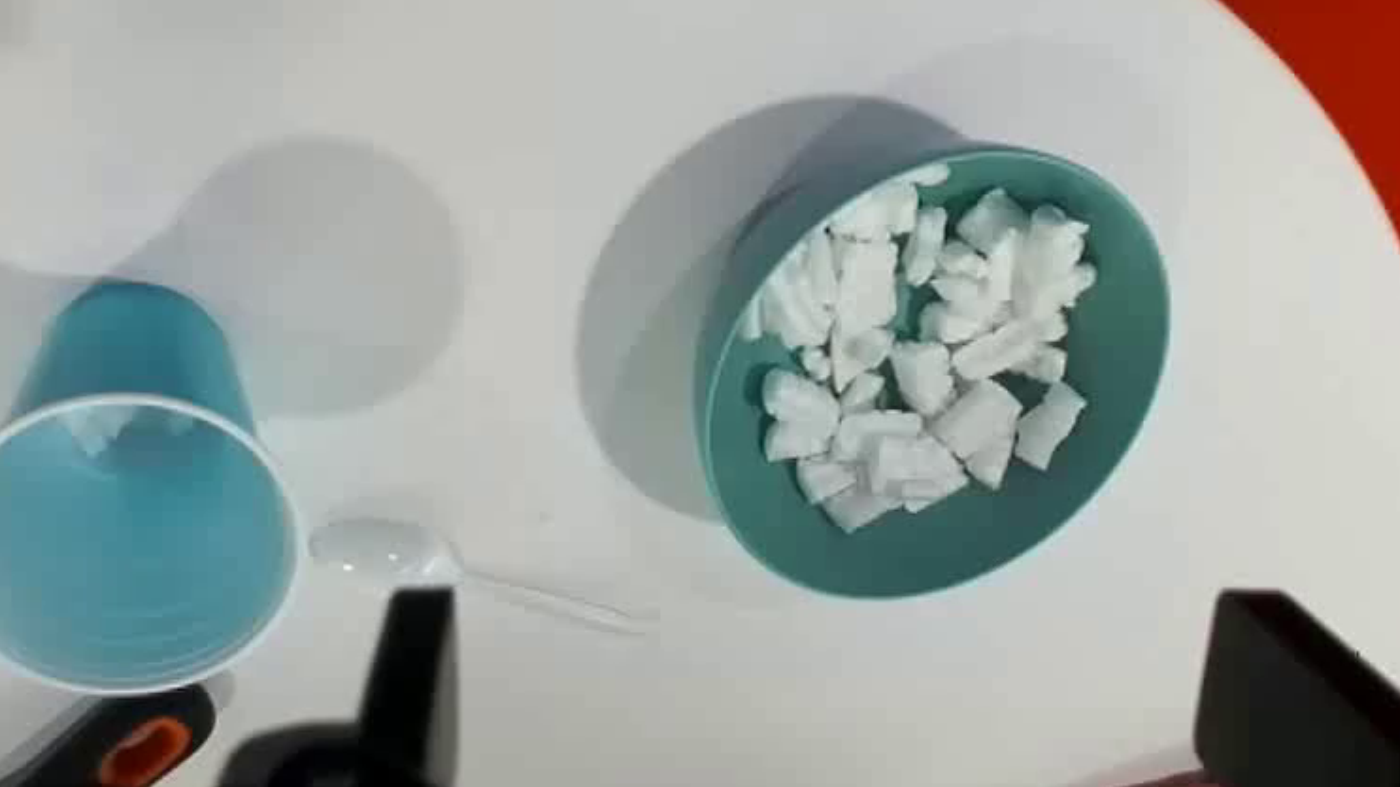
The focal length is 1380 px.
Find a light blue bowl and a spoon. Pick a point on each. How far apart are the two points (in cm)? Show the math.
Light blue bowl: at (910, 553), depth ≈ 52.2 cm
Spoon: at (382, 550), depth ≈ 52.5 cm
Difference in the image plane ≈ 20.0 cm
Depth difference = 52.5 - 52.2 = 0.3 cm
Straight-line distance = √(difference in the image plane² + depth difference²) = √(20.0² + 0.3²) = 20.0 cm
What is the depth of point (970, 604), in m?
0.61
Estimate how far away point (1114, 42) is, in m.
0.49
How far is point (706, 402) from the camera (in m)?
0.46
